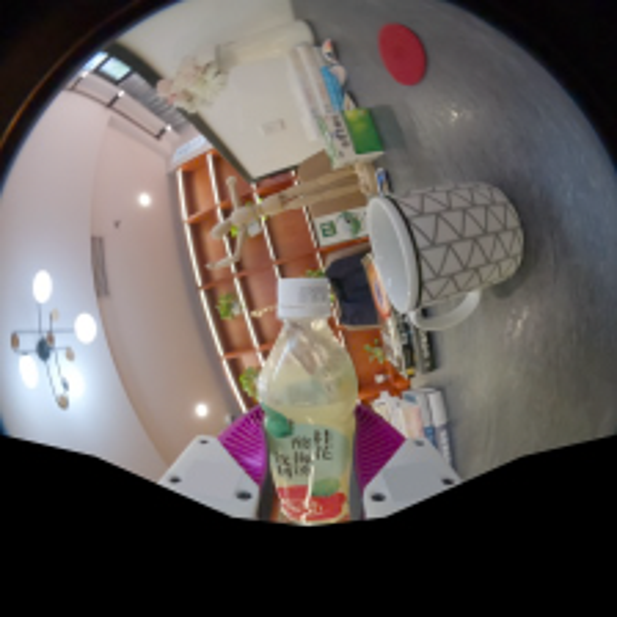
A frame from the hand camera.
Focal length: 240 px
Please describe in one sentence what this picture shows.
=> A gripper with purple fingers holds a plastic bottle with a white cap near a grey surface bearing a patterned mug, a red disc and various other items, with illuminated shelves and ceiling lights in the background.
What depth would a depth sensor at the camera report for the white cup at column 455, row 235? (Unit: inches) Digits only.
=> 4.6
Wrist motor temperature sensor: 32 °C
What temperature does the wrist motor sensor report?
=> 32 °C
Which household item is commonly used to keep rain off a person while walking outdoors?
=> An umbrella
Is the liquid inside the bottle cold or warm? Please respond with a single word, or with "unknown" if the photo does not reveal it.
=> Unknown
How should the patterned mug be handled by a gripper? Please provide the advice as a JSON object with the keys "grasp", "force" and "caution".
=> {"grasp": "by the handle or around the body", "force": "gentle but secure", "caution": "keep it upright in case it contains liquid, and avoid knocking it"}
